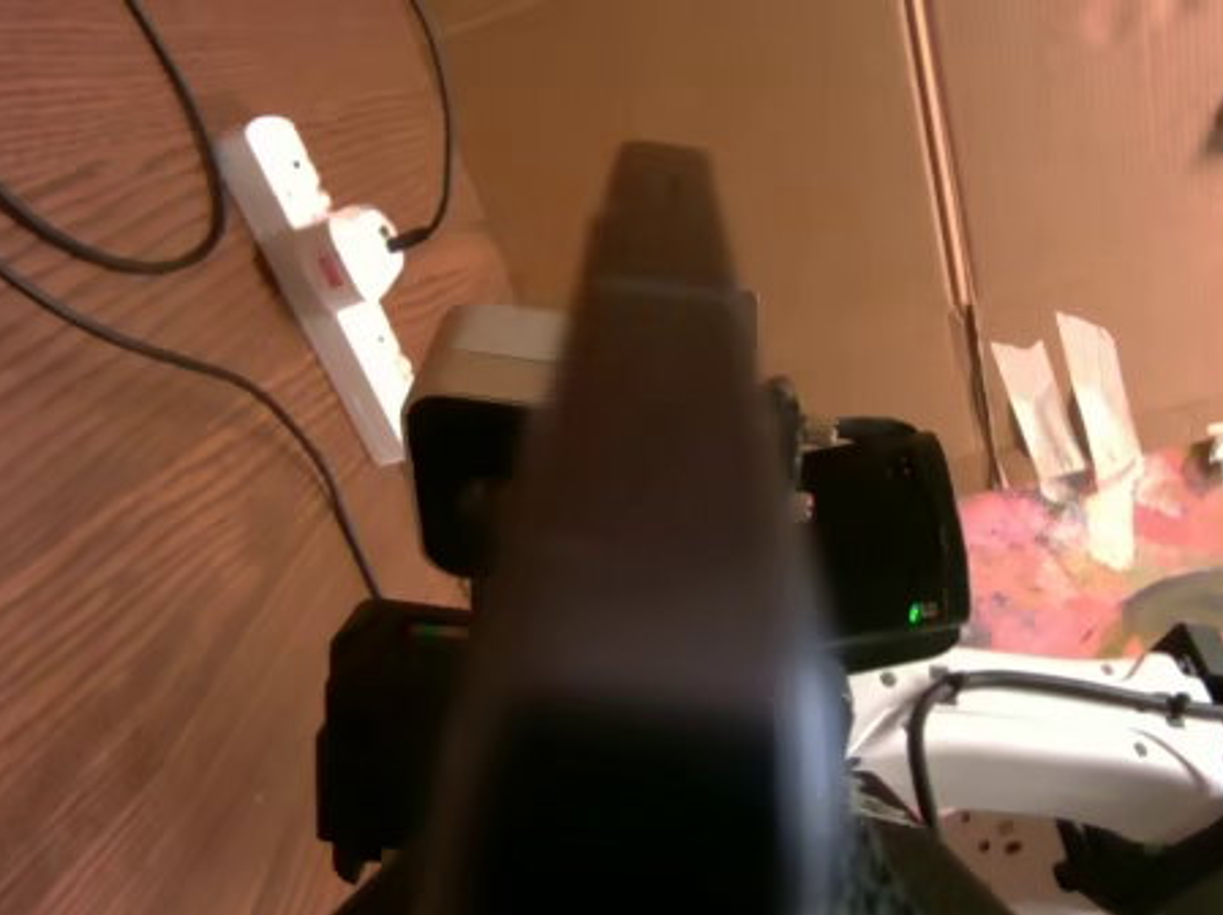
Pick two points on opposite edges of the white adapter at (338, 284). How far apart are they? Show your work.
Real size ≈ 6.7 cm
Endpoints: (291, 309), (398, 254)
Apparent size = √((398 − 291)² + (309 − 254)²) = 120 px
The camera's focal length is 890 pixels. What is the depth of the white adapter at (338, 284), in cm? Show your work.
Depth = focal length × real size / apparent size = 890 × 6.7 / 120 = 49.7 cm
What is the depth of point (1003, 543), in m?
1.053
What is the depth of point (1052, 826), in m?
0.400
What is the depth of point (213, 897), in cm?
34.9
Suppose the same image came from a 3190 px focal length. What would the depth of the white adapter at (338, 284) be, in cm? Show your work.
Depth = focal length × real size / apparent size = 3190 × 6.7 / 120 = 178.1 cm
